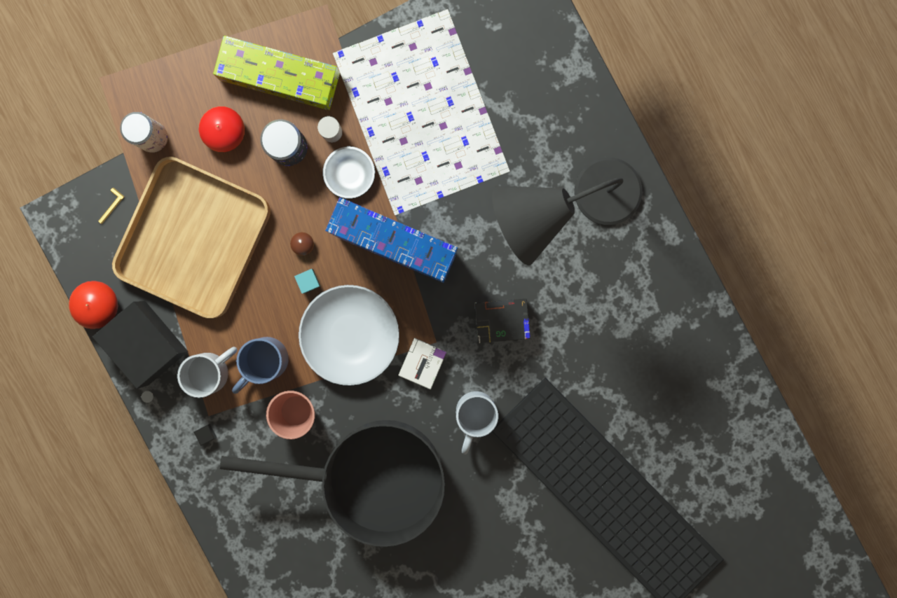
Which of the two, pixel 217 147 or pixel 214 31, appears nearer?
pixel 217 147

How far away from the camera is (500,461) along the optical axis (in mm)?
2462

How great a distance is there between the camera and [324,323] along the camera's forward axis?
8.055 ft

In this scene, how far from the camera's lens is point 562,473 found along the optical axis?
2445 millimetres

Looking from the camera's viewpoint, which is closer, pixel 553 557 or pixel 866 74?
pixel 553 557

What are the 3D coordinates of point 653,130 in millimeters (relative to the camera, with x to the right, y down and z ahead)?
(442, -363, 3101)

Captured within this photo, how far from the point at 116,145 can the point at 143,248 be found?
2.347ft

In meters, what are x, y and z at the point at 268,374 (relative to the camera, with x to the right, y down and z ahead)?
(-0.308, 0.129, 2.457)

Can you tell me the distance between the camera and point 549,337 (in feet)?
8.07

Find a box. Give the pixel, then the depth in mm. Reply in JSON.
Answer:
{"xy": [422, 363], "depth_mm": 2430}

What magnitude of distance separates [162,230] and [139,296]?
119mm

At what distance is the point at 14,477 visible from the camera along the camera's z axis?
3.10 m

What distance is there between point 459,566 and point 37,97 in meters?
1.42

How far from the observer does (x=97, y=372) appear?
310.2 cm

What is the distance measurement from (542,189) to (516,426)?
54.2 cm

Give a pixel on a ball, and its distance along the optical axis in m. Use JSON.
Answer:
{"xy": [302, 244], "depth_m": 2.421}

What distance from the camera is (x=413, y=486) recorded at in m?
2.46

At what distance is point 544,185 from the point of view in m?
2.46

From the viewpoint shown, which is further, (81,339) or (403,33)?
(81,339)
